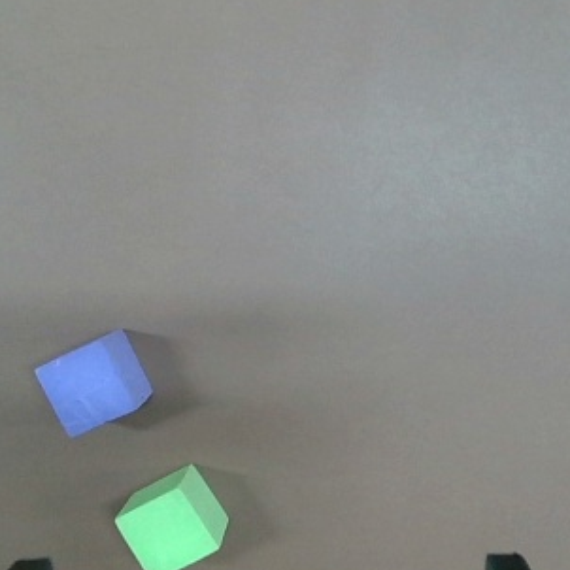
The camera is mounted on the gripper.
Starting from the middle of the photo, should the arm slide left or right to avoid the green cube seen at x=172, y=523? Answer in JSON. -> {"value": "right"}
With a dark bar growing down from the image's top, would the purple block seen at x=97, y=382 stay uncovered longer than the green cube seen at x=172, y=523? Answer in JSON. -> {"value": "no"}
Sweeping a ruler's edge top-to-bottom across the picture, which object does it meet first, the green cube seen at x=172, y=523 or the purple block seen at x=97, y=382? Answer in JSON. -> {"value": "the purple block"}
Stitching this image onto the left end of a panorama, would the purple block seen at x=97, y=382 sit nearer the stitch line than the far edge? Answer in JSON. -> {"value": "no"}
